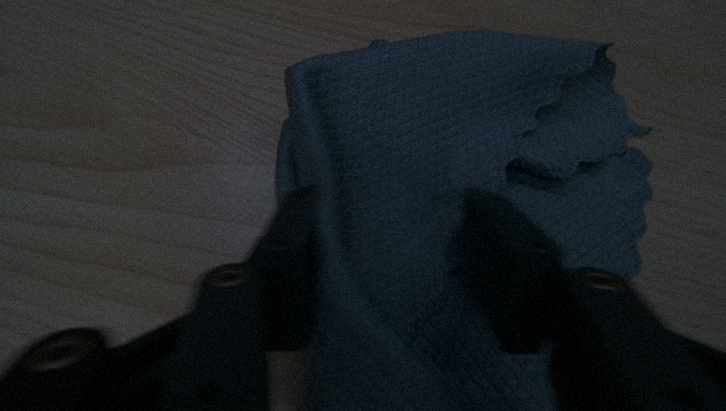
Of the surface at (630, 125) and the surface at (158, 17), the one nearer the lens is the surface at (630, 125).
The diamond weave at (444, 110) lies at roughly 0.113 metres from the camera.
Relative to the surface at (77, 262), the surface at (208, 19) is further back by 0.048 metres.
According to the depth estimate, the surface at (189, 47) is 0.150 metres from the camera.
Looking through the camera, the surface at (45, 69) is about 0.144 metres away.
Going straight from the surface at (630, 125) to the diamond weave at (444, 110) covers 0.069 metres.
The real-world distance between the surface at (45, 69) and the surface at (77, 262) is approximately 0.087 metres.
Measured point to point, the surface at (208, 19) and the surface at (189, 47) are 0.017 metres apart.
